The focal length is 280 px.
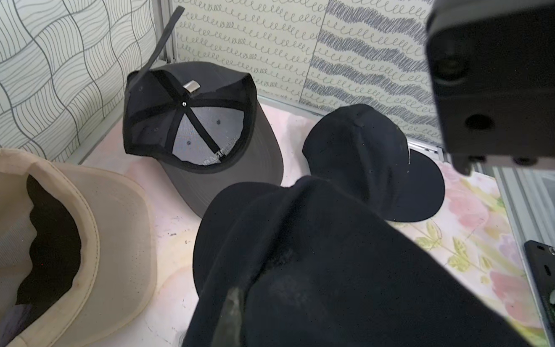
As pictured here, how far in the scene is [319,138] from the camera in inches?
18.90

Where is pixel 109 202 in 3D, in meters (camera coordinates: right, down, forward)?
(-0.211, 0.033, 0.338)

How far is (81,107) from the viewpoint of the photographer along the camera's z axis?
43.7 cm

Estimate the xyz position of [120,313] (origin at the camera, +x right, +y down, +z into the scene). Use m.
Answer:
(-0.178, 0.146, 0.316)

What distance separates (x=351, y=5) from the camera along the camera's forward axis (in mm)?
496

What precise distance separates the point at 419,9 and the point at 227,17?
1.169ft

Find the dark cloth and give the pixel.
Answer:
(329, 291)

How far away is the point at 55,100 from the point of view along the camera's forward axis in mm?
381

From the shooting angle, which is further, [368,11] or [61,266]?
[368,11]

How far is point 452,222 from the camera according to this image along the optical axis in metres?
0.511

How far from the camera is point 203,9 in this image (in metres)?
0.560

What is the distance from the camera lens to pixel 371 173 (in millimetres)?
417

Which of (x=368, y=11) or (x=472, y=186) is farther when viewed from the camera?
(x=472, y=186)

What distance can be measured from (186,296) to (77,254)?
14.0 centimetres

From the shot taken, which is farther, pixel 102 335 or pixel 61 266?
pixel 61 266

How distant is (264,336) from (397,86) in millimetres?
610

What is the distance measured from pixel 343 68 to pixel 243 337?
59.0 cm

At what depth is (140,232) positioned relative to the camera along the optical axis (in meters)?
0.365
